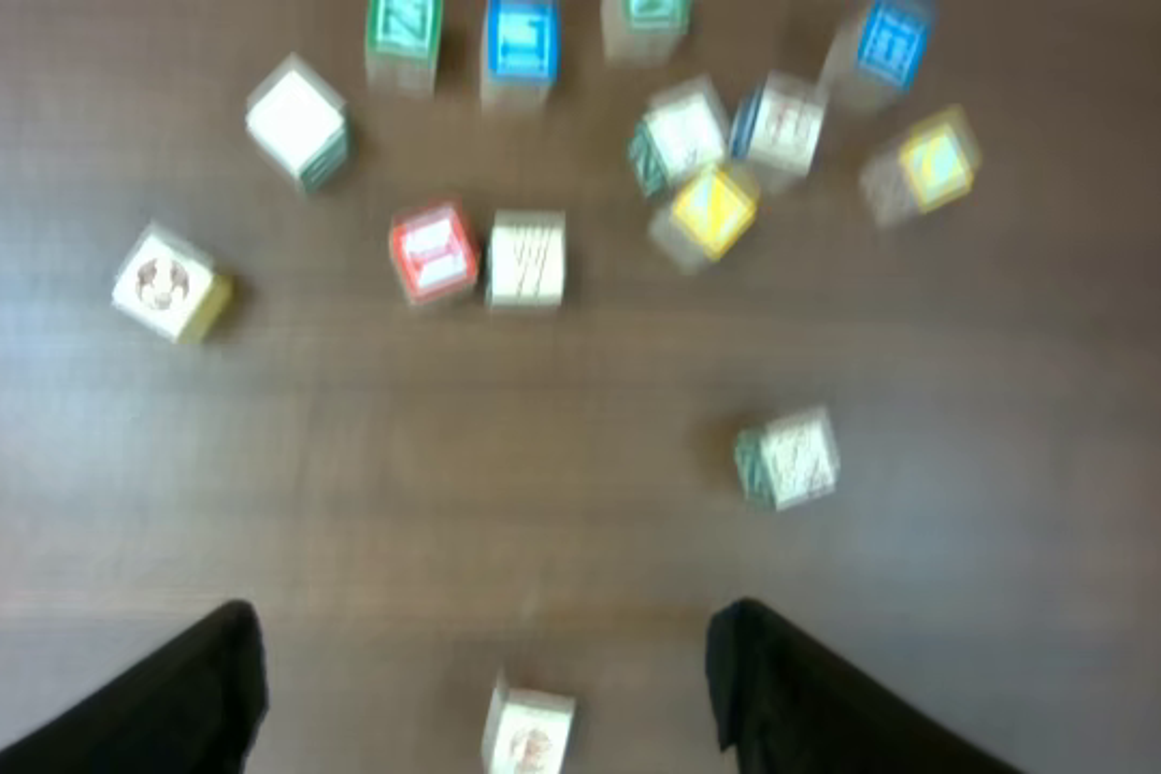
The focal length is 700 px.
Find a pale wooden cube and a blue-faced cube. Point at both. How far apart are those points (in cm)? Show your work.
Pale wooden cube: at (527, 259), depth: about 29.2 cm
Blue-faced cube: at (871, 65), depth: about 31.6 cm
Difference in the image plane: about 18.4 cm
Depth difference = 31.6 - 29.2 = 2.4 cm
Total distance = sqrt(difference in the image plane^2 + depth difference^2) = sqrt(18.4^2 + 2.4^2) = 18.6 cm
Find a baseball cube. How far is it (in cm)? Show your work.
Pixel: (785, 450)
Edge pixels: (739, 478), (835, 446)
Size in the image = sqrt((835 - 739)^2 + (478 - 446)^2) = 101 px
Real size: about 4.4 cm
Depth = focal length * real size / size in the image = 700 * 4.4 / 101 = 30.5 cm
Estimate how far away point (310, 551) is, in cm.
30.7
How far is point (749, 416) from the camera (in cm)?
33.1
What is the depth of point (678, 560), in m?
0.325
